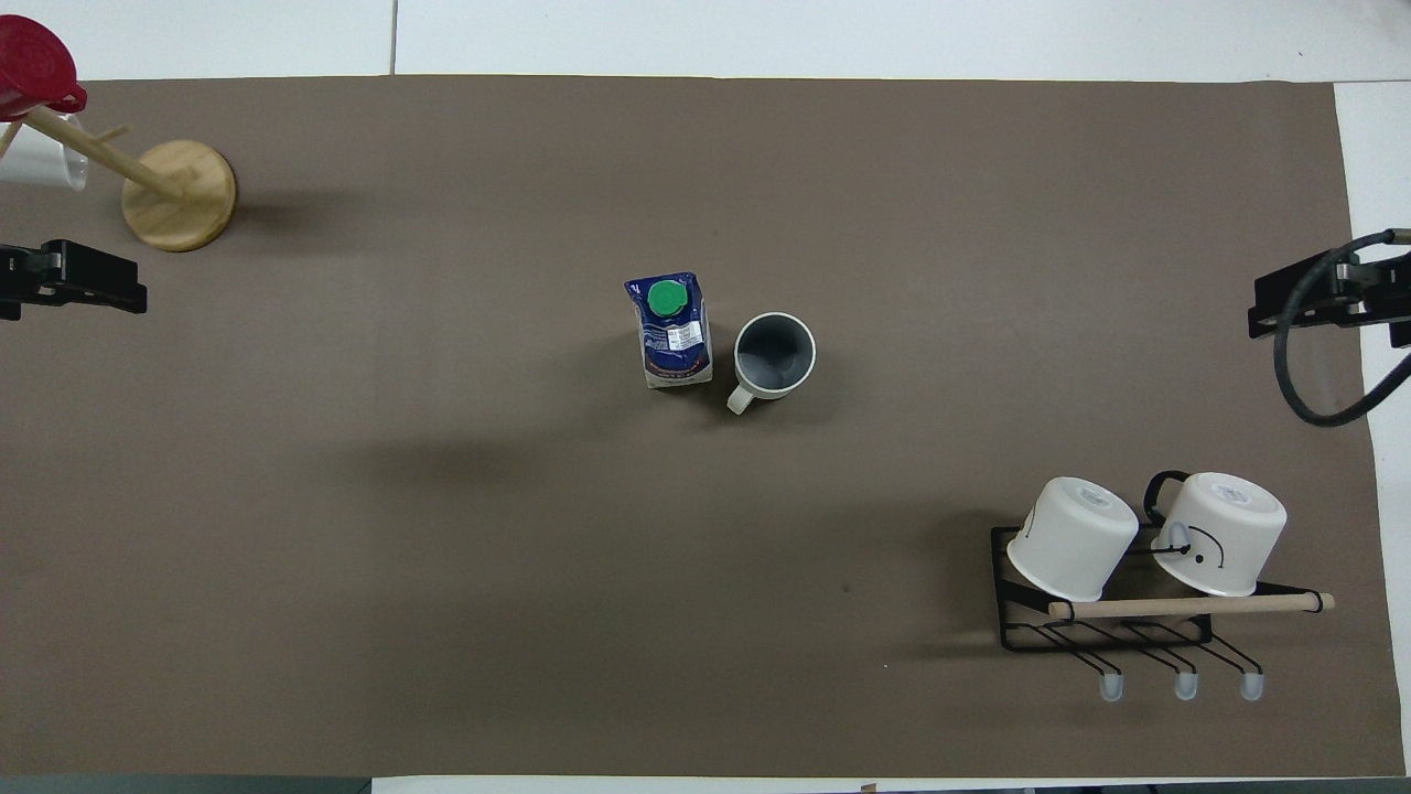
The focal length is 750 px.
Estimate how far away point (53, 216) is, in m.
0.89
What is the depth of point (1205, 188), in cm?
88.1
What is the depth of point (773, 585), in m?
0.84
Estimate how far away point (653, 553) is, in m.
0.84
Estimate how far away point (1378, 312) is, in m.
0.43
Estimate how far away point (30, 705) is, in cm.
81.3
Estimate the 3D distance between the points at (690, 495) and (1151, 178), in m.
0.65
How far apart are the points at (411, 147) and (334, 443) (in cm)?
35.5
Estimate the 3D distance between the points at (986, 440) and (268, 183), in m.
0.88
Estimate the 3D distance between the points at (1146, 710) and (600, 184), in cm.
84.2
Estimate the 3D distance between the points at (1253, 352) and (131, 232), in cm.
129.8
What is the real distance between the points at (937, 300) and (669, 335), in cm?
36.2
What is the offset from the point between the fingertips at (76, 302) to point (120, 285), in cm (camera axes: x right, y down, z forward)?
7.2, -0.5, -5.1
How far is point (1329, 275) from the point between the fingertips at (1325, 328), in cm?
11.9
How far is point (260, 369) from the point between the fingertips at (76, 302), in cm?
29.9
